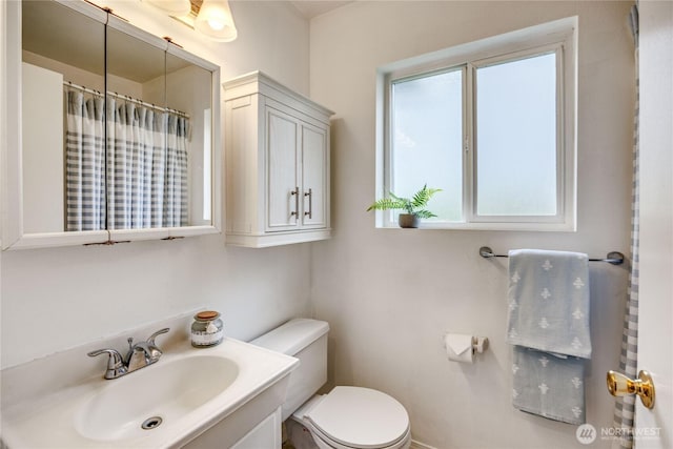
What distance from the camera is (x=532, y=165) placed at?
4.88ft

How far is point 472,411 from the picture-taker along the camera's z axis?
1.54 metres

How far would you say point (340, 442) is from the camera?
127cm

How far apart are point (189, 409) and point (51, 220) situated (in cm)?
75

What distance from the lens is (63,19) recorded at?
0.87m

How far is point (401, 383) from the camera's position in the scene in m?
1.73

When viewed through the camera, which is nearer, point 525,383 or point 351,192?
point 525,383

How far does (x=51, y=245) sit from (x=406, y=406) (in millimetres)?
1746

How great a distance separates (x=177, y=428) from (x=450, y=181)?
5.12 ft

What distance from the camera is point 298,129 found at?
1545mm

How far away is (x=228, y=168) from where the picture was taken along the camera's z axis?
54.7 inches

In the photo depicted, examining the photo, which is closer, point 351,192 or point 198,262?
point 198,262

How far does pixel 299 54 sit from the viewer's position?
74.9 inches

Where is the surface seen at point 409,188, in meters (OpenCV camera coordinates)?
(0.43, -0.21, 1.81)

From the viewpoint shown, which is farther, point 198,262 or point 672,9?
point 198,262

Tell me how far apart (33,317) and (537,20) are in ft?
7.15

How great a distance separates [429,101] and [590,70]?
2.33 ft

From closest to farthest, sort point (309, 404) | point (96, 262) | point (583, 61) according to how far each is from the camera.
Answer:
point (96, 262), point (583, 61), point (309, 404)

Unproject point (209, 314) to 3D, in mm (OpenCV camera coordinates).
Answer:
(-518, 370, 1259)

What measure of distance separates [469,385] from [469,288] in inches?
19.3

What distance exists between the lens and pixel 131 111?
1022 mm

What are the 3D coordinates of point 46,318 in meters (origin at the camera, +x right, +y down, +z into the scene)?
(-0.85, 0.27, 0.90)

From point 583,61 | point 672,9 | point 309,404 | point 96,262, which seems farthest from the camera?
point 309,404
